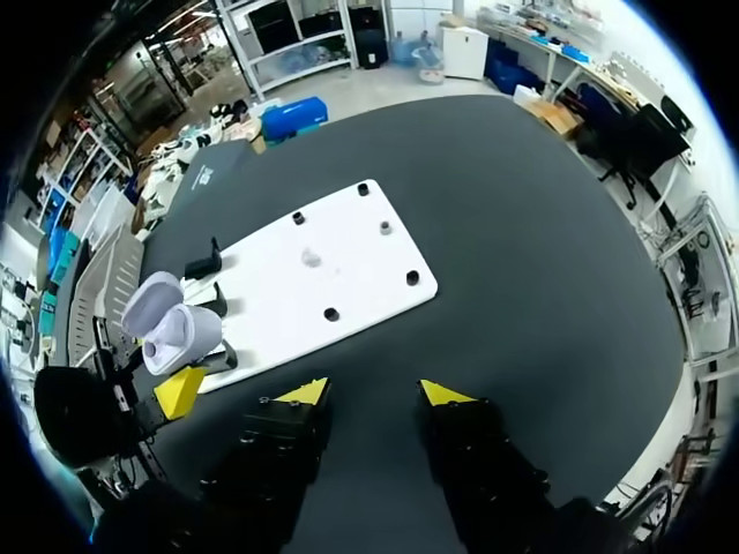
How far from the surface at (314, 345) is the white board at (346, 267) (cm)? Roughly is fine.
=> 8 cm
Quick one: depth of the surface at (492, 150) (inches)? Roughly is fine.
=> 11 in
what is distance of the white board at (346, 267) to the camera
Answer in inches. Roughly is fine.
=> 9 in
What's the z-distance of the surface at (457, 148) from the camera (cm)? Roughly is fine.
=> 29 cm
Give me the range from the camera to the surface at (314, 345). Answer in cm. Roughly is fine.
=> 22 cm
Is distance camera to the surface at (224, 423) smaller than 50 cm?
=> yes
